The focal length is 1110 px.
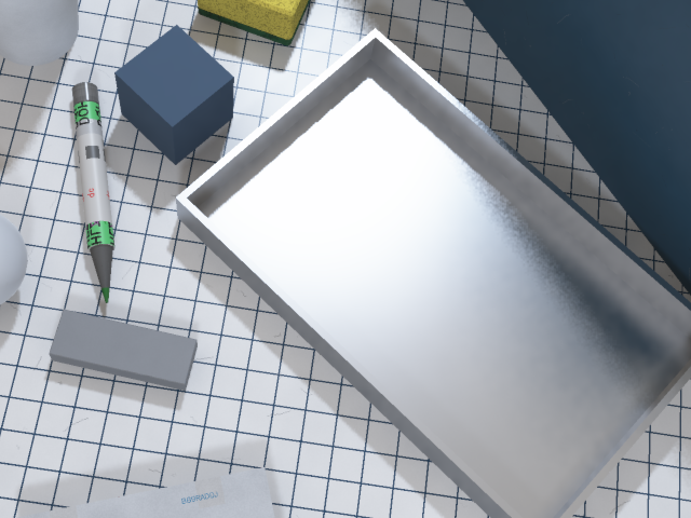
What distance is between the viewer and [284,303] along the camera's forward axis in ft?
2.014

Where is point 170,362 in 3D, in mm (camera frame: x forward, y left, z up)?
(606, 96, -56)

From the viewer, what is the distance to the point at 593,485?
0.590 metres

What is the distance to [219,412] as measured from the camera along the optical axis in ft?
2.009

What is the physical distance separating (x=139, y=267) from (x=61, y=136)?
9.7 cm

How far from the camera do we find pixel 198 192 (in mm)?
636

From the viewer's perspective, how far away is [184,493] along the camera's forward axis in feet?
1.880

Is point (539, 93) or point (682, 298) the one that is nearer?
point (682, 298)

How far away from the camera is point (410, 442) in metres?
0.617

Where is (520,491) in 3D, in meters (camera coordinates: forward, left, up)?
(0.610, -0.096, -0.128)

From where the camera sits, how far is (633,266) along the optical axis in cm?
64.6

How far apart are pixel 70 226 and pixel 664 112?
340mm

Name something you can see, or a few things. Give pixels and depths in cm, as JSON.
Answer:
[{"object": "marker", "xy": [94, 181], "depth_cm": 63.9}, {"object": "tray", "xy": [450, 283], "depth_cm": 65.2}, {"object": "cube", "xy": [175, 94], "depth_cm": 62.9}]

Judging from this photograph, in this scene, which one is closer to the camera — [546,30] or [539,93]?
[546,30]

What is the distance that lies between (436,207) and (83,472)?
254 mm

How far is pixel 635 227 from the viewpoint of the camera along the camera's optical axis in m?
0.682

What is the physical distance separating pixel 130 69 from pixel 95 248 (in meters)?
0.104
